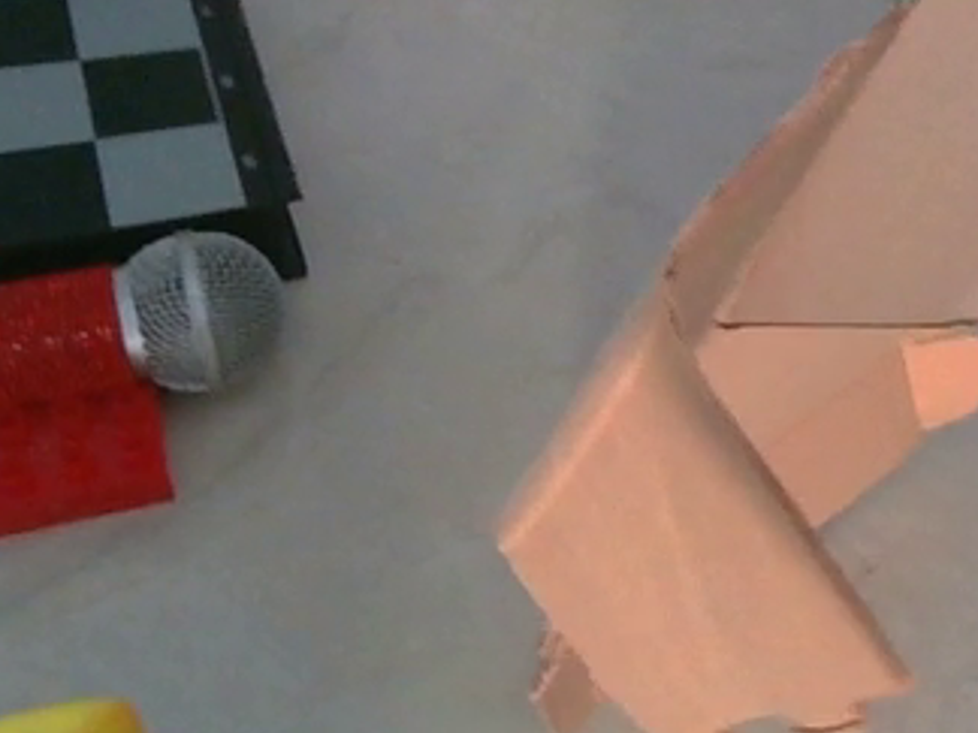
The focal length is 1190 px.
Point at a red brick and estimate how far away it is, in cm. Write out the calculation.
Pixel: (46, 469)
Opposite edges: (31, 401), (55, 526)
Apparent size = √((55 − 31)² + (526 − 401)²) = 127 px
Real size ≈ 3.7 cm
Depth = focal length × real size ÷ apparent size = 1190 × 3.7 ÷ 127 = 34.7 cm
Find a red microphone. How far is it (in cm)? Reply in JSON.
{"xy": [10, 363], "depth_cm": 33.8}
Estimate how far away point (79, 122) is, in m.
0.390
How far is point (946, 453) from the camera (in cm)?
42.3
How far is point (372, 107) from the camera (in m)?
0.477
